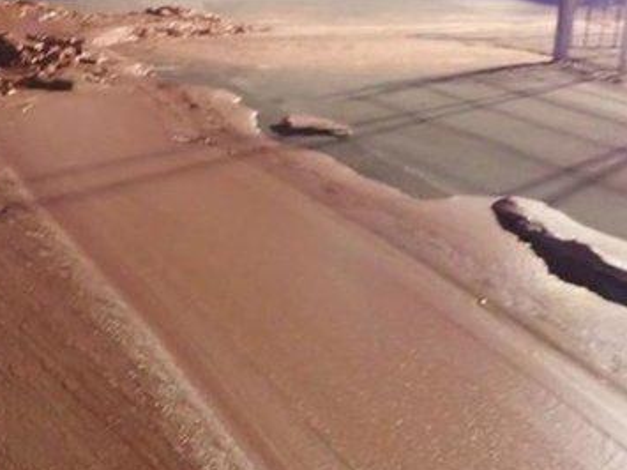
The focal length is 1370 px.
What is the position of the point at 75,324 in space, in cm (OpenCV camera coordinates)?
(-95, 36, 541)

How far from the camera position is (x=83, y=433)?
4495 mm

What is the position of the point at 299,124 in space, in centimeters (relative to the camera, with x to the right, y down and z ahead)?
(-10, -73, 909)

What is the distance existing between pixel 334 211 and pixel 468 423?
2533mm

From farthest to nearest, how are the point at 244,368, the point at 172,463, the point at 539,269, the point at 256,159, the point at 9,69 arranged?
1. the point at 9,69
2. the point at 256,159
3. the point at 539,269
4. the point at 244,368
5. the point at 172,463

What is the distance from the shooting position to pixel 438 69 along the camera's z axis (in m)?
11.8

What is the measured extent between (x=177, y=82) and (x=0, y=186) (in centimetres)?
349

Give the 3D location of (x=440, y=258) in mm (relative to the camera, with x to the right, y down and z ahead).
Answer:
(582, 109, 6542)

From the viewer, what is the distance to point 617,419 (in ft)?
16.2

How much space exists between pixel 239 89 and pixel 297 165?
2454 millimetres

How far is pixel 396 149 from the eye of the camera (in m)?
8.73

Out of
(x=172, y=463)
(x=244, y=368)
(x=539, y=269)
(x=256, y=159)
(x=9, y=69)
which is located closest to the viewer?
(x=172, y=463)

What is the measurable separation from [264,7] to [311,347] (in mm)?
10964

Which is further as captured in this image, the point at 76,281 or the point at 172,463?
the point at 76,281

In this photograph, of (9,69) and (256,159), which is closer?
(256,159)

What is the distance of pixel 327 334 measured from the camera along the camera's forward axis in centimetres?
550

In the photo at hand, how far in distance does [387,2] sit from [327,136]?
8456mm

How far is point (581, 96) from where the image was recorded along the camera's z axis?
35.3 ft

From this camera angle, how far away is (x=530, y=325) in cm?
578

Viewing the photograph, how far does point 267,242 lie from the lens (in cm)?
658

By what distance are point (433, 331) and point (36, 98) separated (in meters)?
4.79

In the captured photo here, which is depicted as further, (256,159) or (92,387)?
(256,159)

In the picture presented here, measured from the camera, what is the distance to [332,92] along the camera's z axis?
10.5 metres
